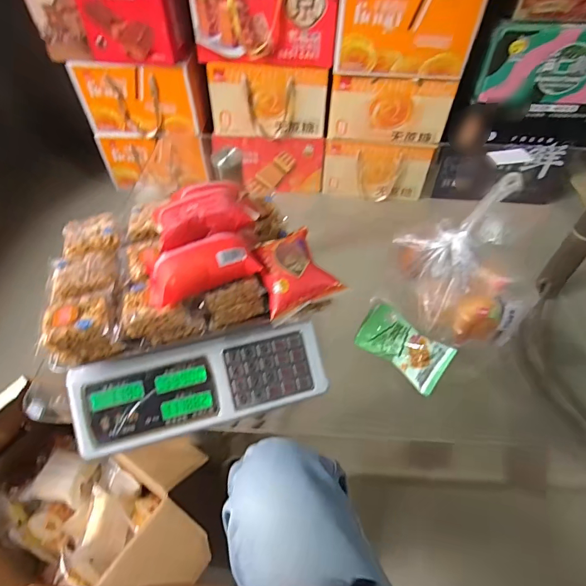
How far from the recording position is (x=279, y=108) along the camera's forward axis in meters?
1.400

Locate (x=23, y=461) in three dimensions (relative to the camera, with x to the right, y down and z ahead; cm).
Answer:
(-59.5, 37.2, 86.5)

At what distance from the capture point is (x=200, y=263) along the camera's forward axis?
46.0cm

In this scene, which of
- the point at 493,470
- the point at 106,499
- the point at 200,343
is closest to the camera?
the point at 200,343

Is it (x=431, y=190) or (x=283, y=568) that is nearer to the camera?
(x=283, y=568)

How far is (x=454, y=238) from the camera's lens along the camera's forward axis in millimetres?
557

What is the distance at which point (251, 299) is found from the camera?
511 mm

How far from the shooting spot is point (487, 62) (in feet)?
4.033

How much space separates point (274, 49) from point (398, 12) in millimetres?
383

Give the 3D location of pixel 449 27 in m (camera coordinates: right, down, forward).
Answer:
(0.458, -0.777, 1.146)

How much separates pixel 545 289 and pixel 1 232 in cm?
191.5

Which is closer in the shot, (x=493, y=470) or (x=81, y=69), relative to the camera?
(x=493, y=470)

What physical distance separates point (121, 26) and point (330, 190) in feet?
2.947

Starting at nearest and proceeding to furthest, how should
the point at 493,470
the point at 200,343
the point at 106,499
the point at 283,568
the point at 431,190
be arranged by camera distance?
1. the point at 283,568
2. the point at 200,343
3. the point at 106,499
4. the point at 493,470
5. the point at 431,190

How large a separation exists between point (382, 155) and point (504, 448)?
106.9cm

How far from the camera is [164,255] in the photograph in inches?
18.52

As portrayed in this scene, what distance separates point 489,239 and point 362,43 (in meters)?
1.105

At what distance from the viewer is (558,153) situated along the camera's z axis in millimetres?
1440

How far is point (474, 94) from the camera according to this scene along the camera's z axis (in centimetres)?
133.4

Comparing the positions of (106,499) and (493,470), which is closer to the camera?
(106,499)

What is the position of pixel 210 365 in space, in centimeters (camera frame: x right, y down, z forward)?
(-11.2, 9.8, 52.9)

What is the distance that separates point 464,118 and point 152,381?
140.6 cm

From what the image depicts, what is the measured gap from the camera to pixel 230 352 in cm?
53.5
